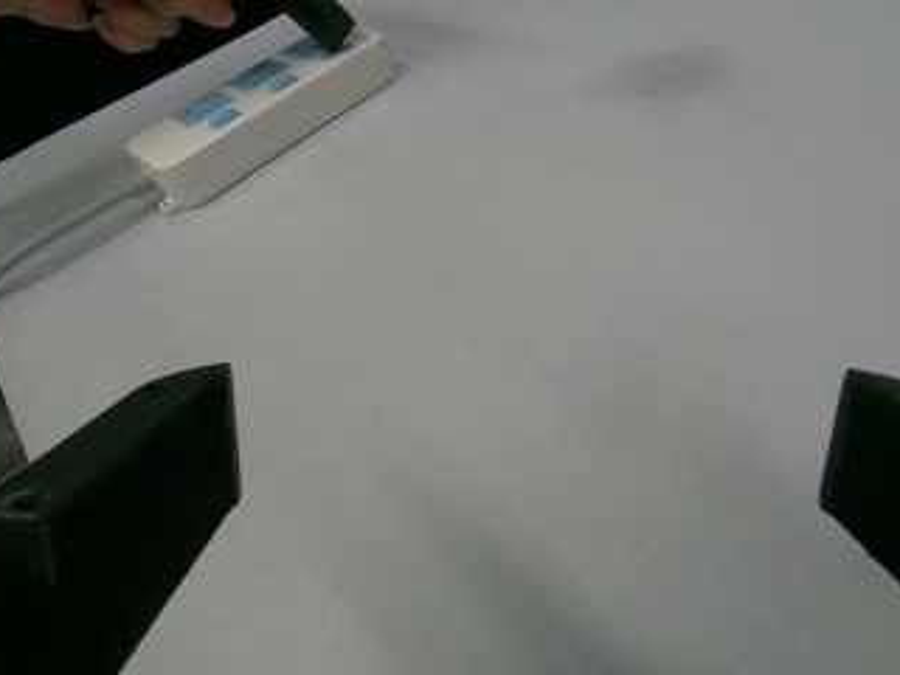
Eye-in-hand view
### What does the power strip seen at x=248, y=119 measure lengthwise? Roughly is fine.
160mm

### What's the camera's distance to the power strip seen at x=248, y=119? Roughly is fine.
343mm

